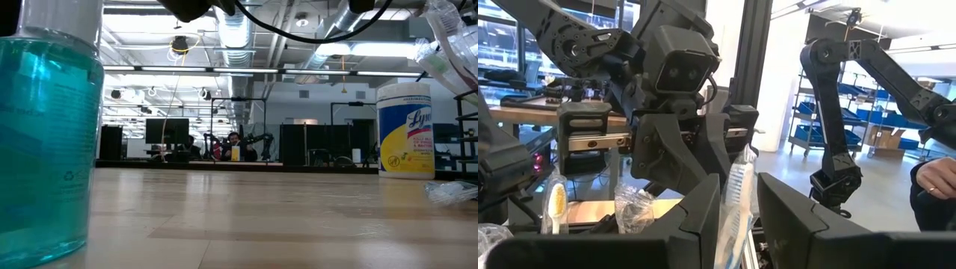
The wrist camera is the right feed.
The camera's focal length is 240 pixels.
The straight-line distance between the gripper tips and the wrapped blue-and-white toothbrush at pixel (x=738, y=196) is 0.9 inches.
